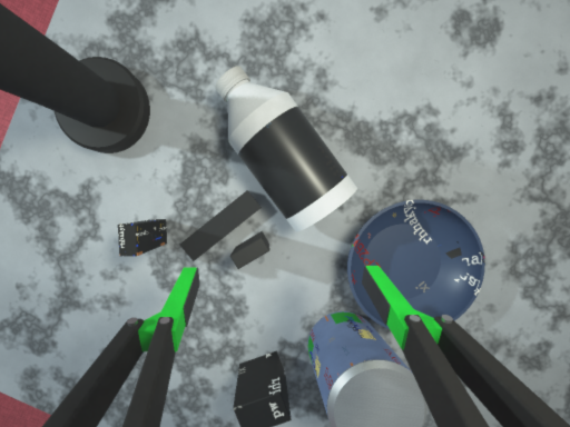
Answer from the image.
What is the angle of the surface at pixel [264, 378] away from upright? 0 deg
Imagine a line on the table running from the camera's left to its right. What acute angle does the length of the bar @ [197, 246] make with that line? 38 deg
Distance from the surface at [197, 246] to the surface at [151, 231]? 5.1 centimetres
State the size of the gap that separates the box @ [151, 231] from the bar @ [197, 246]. 1.6 centimetres
